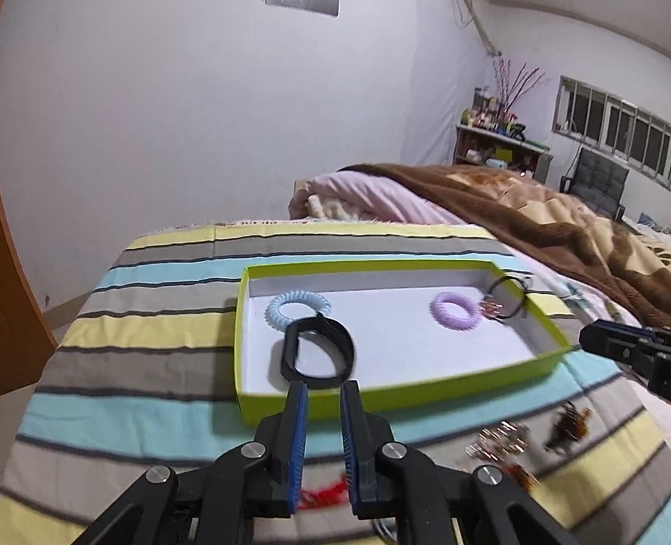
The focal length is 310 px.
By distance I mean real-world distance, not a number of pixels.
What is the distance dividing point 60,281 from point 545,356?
1464mm

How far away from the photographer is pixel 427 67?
1.69 m

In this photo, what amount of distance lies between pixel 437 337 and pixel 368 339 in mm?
64

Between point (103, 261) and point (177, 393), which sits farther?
point (103, 261)

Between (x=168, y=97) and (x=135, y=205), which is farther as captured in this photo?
(x=135, y=205)

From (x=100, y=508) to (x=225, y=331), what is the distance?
179 millimetres

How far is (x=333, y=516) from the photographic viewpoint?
132 mm

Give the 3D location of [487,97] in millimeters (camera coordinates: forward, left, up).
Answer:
(2175, -1317, 1564)

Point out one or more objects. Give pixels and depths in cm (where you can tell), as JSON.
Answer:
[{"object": "brown blanket", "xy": [559, 228], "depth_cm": 63.0}, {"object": "lime-green tray", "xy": [432, 389], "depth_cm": 19.0}, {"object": "black band", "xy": [318, 353]}, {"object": "pale blue coil band", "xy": [298, 307]}, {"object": "bedspread", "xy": [128, 360], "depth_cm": 20.8}, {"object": "purple coil band", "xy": [452, 310]}]

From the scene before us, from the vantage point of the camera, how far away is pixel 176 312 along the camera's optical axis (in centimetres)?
26.9

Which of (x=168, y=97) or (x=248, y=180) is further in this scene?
(x=248, y=180)

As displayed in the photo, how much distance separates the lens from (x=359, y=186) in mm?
707

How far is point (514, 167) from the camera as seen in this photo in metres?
2.14

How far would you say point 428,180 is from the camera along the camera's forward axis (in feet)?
2.50

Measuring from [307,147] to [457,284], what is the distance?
4.256 ft

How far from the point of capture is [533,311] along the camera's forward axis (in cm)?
27.2

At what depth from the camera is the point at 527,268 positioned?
16.24 inches

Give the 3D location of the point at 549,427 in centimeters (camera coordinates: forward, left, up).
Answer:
(18.3, -17.3, -11.7)
